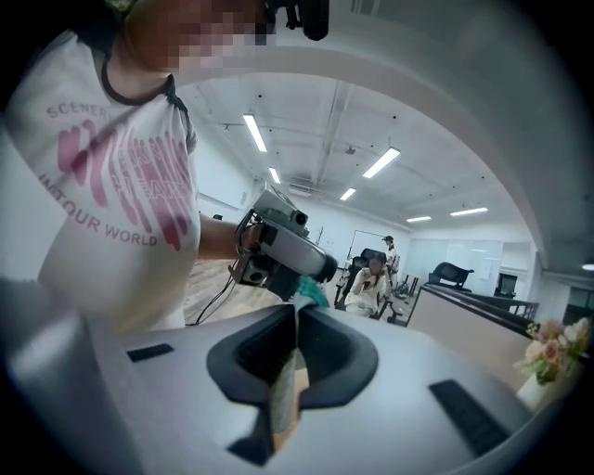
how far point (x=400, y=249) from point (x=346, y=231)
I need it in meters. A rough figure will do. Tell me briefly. The estimated distance from point (x=346, y=231) to point (x=400, y=249) is 2.50 m.
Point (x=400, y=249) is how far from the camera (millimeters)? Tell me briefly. Point (x=400, y=249) appears at a camera distance of 5108 mm.
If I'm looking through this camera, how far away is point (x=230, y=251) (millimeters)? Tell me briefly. In camera coordinates, point (x=230, y=251) has a depth of 269 mm.
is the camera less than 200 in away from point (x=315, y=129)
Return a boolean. True
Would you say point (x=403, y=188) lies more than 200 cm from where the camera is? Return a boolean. True
